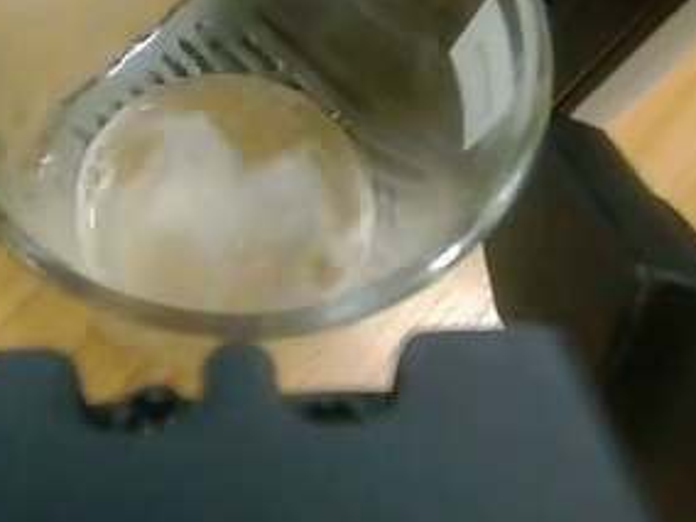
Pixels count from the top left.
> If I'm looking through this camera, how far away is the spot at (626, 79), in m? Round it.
Around 0.14m.
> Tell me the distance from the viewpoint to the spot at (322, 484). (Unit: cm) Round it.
Around 5cm.
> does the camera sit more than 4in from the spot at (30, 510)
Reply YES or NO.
NO.
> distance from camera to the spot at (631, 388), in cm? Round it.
Around 9cm.
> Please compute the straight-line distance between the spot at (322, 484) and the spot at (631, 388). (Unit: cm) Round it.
Around 5cm.
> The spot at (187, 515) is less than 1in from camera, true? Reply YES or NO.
NO.
